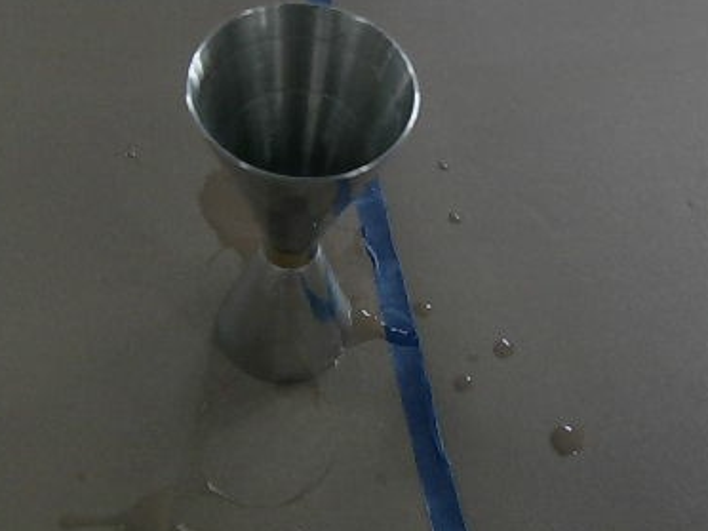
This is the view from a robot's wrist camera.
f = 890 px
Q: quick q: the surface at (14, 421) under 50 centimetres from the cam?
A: yep
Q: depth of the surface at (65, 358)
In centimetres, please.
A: About 27.3 centimetres from the camera.
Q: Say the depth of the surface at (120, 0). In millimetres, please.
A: Roughly 344 millimetres from the viewpoint.
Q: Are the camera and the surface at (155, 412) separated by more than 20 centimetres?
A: yep
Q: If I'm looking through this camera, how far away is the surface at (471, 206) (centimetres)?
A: About 31.2 centimetres from the camera.
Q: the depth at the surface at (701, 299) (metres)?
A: The depth is 0.302 metres.
